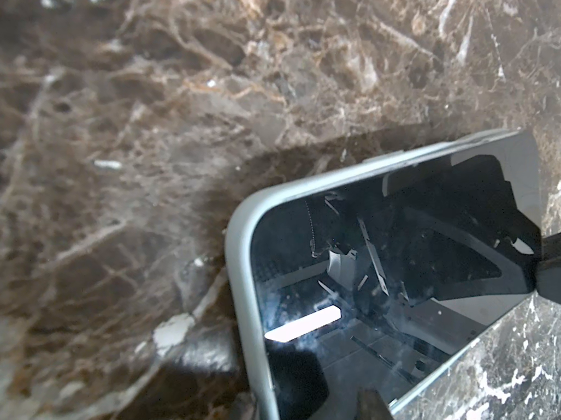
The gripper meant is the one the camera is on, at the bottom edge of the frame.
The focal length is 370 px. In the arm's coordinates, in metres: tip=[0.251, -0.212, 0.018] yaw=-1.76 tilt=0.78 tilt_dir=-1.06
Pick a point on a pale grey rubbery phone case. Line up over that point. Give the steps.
Pale grey rubbery phone case: pixel (248, 214)
Going straight down, the gripper lands at: (302, 415)
Error right in the image ≈ -0.015 m
Error up in the image ≈ 0.049 m
Image right, in the arm's axes = (cos(yaw), sin(yaw)) = (cos(-1.76), sin(-1.76)) = (-0.188, -0.982)
Image up, in the arm's axes = (-sin(yaw), cos(yaw)) = (0.982, -0.188)
Move = error right × image right + error up × image up = -0.015 × (-0.188, -0.982) + 0.049 × (0.982, -0.188) = (0.051, 0.006) m
Goal = tip + move = (0.251, -0.212) + (0.051, 0.006) = (0.302, -0.206) m
Length of the move = √(0.051² + 0.006²) = 0.051 m
Lined up before moving (within 0.02 m)? 0.051 ≥ 0.02, so no
